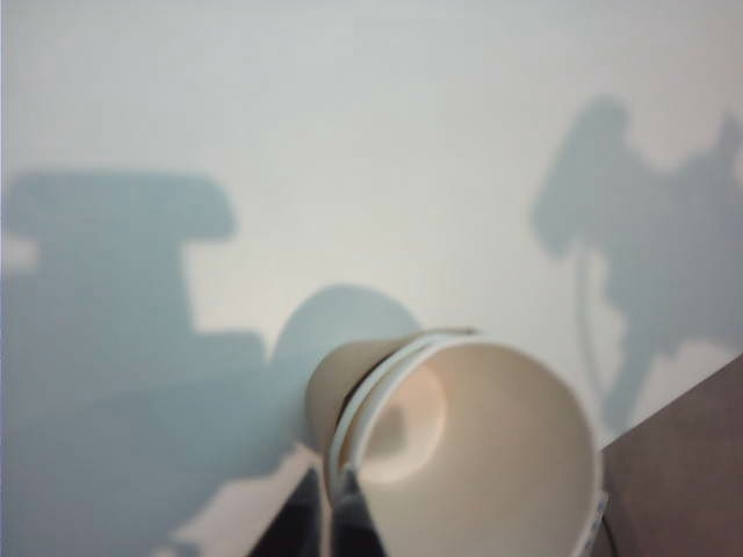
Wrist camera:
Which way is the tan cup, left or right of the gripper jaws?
Right
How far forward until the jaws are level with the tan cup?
84 millimeters
